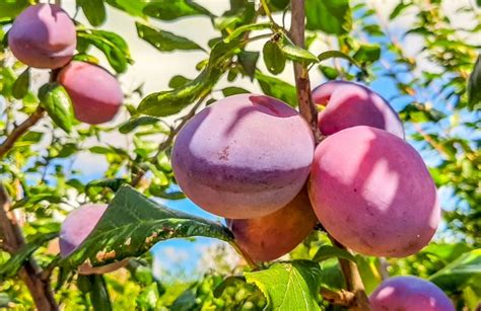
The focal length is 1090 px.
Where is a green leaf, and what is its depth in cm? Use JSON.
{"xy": [137, 230], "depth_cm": 36.1}
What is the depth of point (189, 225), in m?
0.363
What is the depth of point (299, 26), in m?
0.354
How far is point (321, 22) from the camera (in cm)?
45.5
